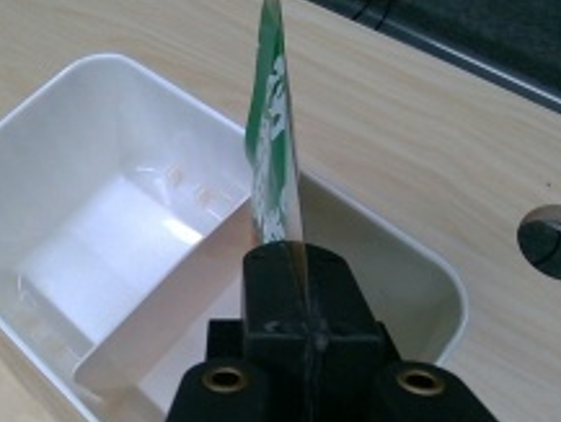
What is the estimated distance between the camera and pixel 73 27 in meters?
0.45

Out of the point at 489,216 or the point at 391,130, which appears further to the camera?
the point at 391,130

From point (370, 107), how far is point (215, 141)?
5.52 inches

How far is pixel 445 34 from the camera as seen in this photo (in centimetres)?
135.1

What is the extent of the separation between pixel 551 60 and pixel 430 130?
1076 mm

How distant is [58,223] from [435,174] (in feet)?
0.78

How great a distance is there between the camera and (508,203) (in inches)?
13.78

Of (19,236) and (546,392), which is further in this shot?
(19,236)

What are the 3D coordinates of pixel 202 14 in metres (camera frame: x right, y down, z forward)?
(-0.061, -0.153, 0.444)

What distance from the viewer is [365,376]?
7.8 centimetres

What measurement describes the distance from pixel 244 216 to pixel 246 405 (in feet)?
0.74

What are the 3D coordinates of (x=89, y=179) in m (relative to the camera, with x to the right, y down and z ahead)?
(-0.121, -0.020, 0.347)

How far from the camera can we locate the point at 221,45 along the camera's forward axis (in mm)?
426

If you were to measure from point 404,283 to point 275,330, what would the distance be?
0.613ft

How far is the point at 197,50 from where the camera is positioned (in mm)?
425

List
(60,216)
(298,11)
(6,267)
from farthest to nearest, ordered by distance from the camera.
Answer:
(298,11), (60,216), (6,267)

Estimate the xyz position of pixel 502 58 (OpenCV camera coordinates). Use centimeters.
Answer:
(48.7, -33.5, 130.9)

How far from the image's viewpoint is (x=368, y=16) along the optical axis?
1.38m

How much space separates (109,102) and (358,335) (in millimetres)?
280

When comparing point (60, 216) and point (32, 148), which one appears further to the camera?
point (60, 216)

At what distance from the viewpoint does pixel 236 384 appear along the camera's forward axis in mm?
70

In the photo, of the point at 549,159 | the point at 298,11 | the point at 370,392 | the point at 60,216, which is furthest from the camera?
the point at 298,11

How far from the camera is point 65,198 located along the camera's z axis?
13.26 inches
